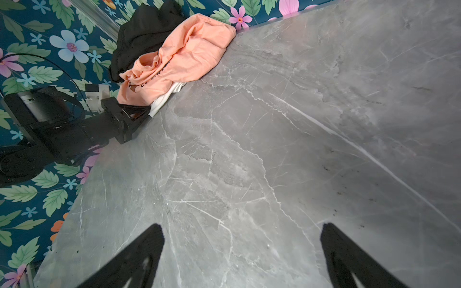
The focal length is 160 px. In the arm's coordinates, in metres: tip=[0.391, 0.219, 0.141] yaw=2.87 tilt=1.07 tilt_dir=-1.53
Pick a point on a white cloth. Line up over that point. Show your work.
White cloth: at (163, 101)
Where the gripper would land: (289, 234)
Gap right in the picture ≈ -0.270 m
Gap up in the picture ≈ 0.284 m
Picture right, in the arm's axes = (cos(yaw), sin(yaw)) = (cos(2.87), sin(2.87)) = (-0.963, 0.268)
Picture up, in the arm's axes = (-sin(yaw), cos(yaw)) = (-0.268, -0.963)
Move = gap right · picture right + gap up · picture up = -0.270 · (-0.963, 0.268) + 0.284 · (-0.268, -0.963) = (0.184, -0.346) m
Target = tip + move = (0.391, 0.219) + (0.184, -0.346) = (0.575, -0.127) m
Distance to move = √(0.184² + (-0.346)²) = 0.392 m
Lined up before moving (within 0.02 m)? 0.392 ≥ 0.02, so no
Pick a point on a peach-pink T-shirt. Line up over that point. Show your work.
Peach-pink T-shirt: at (184, 57)
Where the gripper would land: (289, 234)
Gap right in the picture ≈ -0.184 m
Gap up in the picture ≈ 0.356 m
Picture right, in the arm's axes = (cos(yaw), sin(yaw)) = (cos(2.87), sin(2.87)) = (-0.963, 0.268)
Picture up, in the arm's axes = (-sin(yaw), cos(yaw)) = (-0.268, -0.963)
Move = gap right · picture right + gap up · picture up = -0.184 · (-0.963, 0.268) + 0.356 · (-0.268, -0.963) = (0.082, -0.392) m
Target = tip + move = (0.391, 0.219) + (0.082, -0.392) = (0.473, -0.173) m
Distance to move = √(0.082² + (-0.392)²) = 0.400 m
Lined up before moving (within 0.02 m)? 0.400 ≥ 0.02, so no
